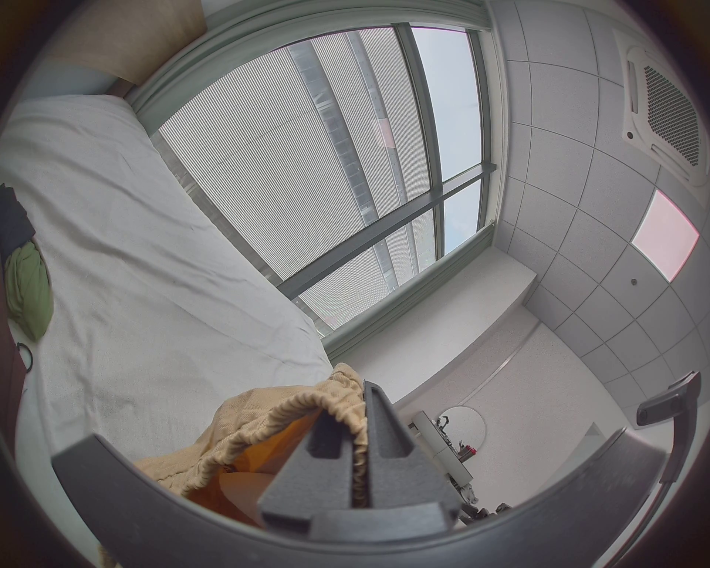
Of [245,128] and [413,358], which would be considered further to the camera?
[413,358]

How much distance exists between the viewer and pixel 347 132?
3.392 ft

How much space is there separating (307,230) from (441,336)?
176.1 cm

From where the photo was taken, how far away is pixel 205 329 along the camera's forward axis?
44.1 centimetres

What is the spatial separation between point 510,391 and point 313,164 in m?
3.332

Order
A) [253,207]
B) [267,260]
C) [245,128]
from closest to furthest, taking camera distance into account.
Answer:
1. [245,128]
2. [253,207]
3. [267,260]

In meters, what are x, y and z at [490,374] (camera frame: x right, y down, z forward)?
(1.859, 1.237, 2.137)

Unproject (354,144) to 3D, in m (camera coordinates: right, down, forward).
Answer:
(-0.001, -0.928, 1.107)

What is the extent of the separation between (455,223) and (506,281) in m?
1.038

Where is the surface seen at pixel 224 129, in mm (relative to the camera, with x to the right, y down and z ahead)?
(-679, -804, 707)

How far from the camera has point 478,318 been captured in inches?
77.53

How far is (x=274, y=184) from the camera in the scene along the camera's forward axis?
1.040m

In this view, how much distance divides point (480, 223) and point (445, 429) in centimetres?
284.5

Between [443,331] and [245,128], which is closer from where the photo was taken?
[245,128]

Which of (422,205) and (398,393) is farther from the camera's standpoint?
(398,393)

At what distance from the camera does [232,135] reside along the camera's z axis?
0.748m

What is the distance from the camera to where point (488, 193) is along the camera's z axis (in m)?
2.013

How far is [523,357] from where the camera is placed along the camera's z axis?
6.787 feet

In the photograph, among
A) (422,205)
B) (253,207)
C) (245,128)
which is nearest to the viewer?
(245,128)

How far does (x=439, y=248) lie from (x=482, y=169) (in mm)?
1037

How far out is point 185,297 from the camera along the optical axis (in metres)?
0.425

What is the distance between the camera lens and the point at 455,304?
2.156 metres

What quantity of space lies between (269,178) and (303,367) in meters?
1.087
